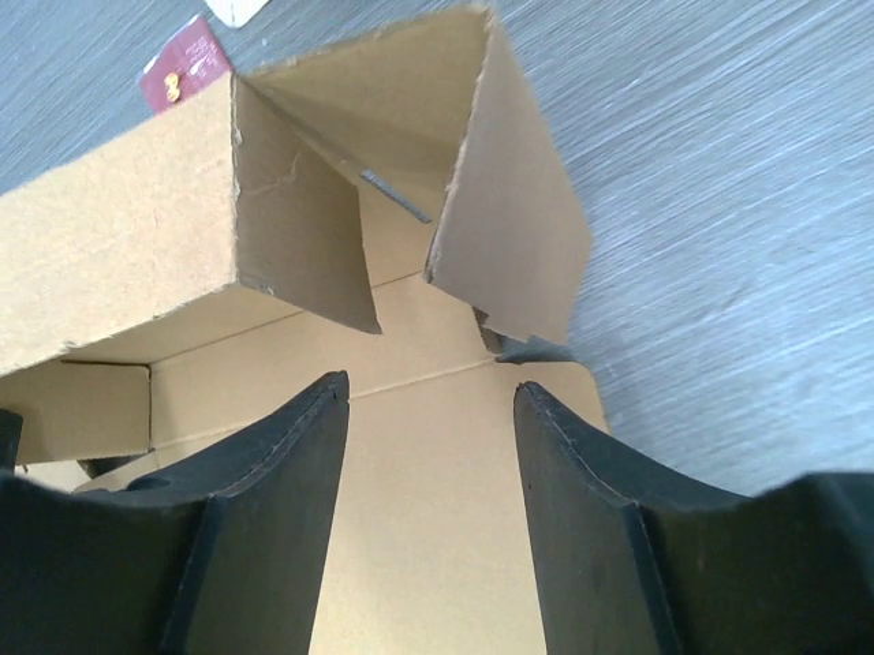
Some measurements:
If the camera panned left, would the small red packet at <193, 60>'s distance from the centre of the view grow?
Options: yes | no
no
If the small red packet at <193, 60> swapped spots with whatever lies at the centre of the frame, would the centre item head left or right?
Options: left | right
left
